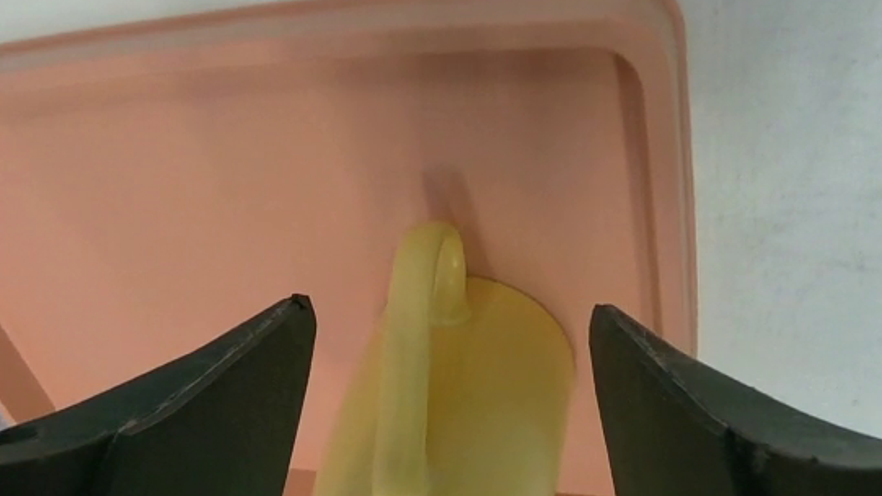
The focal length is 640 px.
(1) Quick one: in the image, is the yellow cup right of the pink tray at (158, 178) or left of it?
Solution: right
(2) Which direction in the image, down or up, should the yellow cup be moved toward the pink tray at (158, 178)?
Solution: up
